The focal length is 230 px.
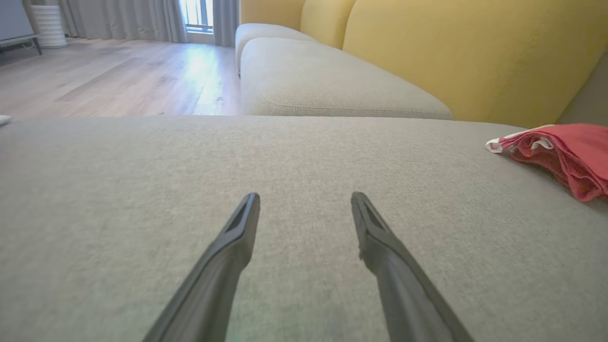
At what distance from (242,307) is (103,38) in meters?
4.012

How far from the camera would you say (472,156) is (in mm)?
275

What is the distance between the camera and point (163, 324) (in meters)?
0.052

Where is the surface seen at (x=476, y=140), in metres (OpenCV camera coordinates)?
(0.251, -0.059, 0.333)

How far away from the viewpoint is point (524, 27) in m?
0.513

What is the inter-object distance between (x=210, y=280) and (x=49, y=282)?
0.380 ft

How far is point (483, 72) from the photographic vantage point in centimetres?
60.3

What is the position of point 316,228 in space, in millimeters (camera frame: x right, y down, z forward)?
(9, 32, 156)

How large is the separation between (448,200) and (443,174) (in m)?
0.044

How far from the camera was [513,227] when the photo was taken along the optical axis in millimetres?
181

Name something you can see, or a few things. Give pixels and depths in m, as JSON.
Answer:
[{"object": "yellow backrest", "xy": [451, 57], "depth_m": 0.694}]

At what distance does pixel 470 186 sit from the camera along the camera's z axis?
0.714ft

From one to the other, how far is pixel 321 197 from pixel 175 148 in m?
0.149

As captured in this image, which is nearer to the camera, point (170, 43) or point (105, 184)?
point (105, 184)

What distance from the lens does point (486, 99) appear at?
0.610 metres

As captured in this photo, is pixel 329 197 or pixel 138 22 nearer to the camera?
pixel 329 197

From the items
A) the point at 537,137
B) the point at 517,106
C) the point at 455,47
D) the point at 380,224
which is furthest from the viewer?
the point at 455,47

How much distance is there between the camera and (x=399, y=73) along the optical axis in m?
0.931
